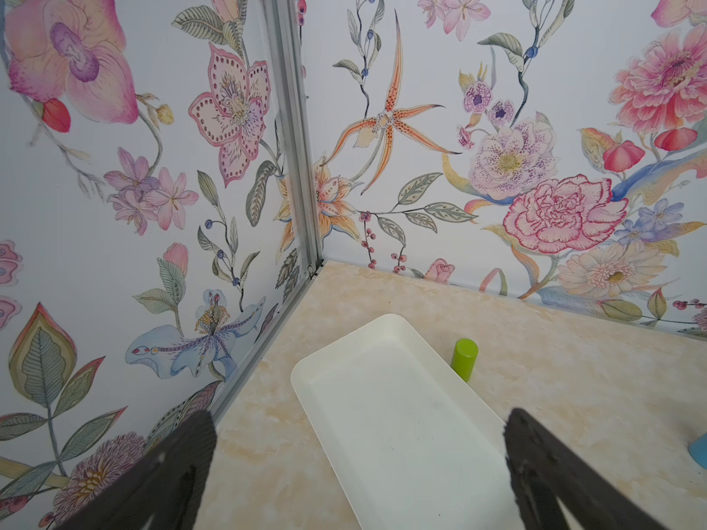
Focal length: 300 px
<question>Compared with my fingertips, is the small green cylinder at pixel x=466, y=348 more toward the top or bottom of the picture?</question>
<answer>Top</answer>
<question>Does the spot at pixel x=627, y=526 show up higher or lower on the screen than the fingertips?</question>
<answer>Lower</answer>
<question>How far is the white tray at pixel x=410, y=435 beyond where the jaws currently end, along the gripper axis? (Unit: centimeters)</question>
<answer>17.4 cm</answer>
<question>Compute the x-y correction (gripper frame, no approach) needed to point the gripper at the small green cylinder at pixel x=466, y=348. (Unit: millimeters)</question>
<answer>Right: 142 mm, down: 193 mm</answer>
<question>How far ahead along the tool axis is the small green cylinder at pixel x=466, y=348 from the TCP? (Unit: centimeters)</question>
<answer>24.2 cm</answer>
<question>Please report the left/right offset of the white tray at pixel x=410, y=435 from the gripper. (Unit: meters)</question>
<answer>Right: 0.062 m</answer>
